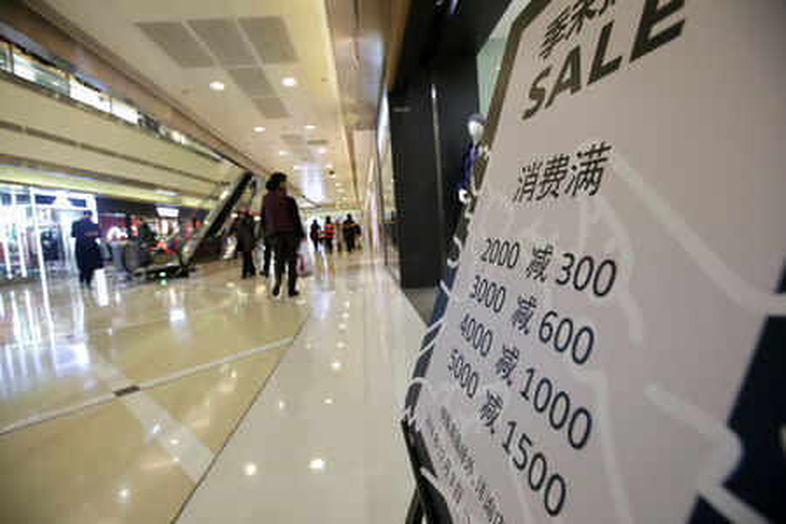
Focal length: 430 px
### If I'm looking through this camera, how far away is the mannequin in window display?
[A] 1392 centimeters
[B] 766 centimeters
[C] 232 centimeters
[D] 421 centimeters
[D]

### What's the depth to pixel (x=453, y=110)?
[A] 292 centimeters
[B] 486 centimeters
[B]

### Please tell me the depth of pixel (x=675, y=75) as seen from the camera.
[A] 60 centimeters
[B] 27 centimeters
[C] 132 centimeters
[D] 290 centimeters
[C]

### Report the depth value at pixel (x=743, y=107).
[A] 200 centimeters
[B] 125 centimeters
[B]

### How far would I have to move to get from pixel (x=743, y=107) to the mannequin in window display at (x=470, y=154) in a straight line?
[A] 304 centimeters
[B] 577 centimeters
[A]

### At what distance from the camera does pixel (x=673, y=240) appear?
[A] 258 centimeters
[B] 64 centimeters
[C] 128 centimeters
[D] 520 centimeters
[C]

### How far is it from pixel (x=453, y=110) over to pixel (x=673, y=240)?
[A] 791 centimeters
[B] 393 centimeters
[B]

